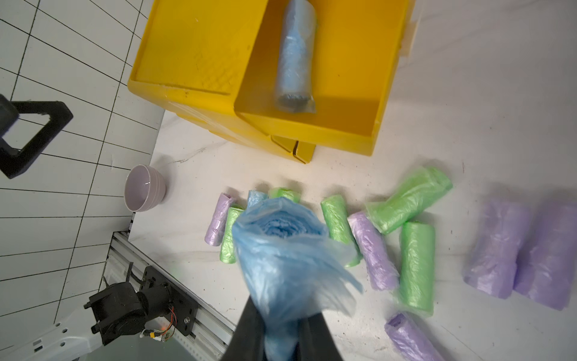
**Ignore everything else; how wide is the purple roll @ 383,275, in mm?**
33 millimetres or so.

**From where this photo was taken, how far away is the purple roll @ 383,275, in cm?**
27.7 centimetres or so.

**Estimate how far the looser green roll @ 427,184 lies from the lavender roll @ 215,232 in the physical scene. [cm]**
About 38.1 centimetres apart.

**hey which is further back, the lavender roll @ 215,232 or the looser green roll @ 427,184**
The lavender roll is deeper.

